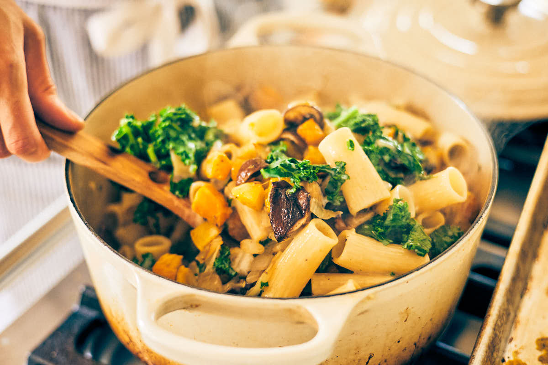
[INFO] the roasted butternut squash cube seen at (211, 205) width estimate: 0.9 inches
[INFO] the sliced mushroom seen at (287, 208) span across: 0.8 inches
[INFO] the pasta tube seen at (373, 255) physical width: 0.7 inches
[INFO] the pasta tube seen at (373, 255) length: 2.0 inches
